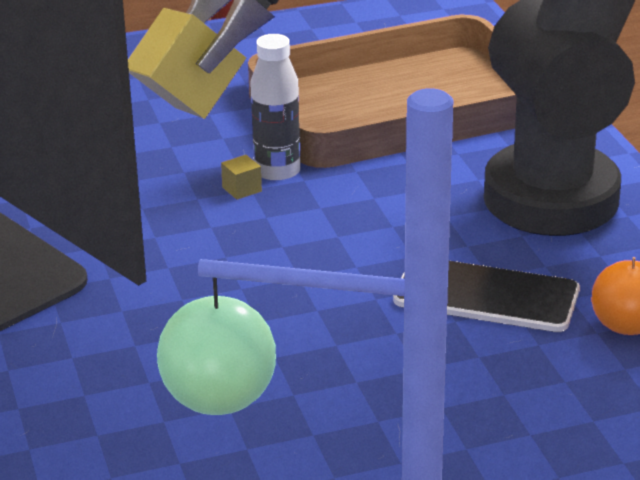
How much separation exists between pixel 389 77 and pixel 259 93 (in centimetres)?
25.4

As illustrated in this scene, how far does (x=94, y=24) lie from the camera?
116.9 cm

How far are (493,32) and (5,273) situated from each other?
0.485 m

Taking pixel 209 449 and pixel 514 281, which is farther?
pixel 514 281

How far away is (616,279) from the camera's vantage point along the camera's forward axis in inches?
54.90

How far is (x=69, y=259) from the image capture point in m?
1.512

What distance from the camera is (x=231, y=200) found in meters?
1.612

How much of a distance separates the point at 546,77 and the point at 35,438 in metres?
0.526

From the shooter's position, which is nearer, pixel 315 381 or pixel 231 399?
pixel 231 399

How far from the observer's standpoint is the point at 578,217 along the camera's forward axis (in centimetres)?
153.8

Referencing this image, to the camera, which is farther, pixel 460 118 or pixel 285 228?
pixel 460 118

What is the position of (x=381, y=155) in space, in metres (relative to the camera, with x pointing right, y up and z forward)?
(0.060, 0.083, 1.676)

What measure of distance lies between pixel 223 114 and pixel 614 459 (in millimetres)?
639

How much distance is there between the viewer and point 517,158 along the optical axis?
1.561 meters

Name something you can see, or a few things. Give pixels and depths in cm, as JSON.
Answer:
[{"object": "ball", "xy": [216, 355], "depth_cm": 92.9}, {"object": "cube", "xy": [177, 63], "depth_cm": 137.3}]

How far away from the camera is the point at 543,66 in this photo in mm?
1461

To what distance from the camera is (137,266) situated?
1.255 meters

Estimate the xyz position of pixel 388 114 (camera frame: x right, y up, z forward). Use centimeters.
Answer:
(7.0, 12.8, 174.3)
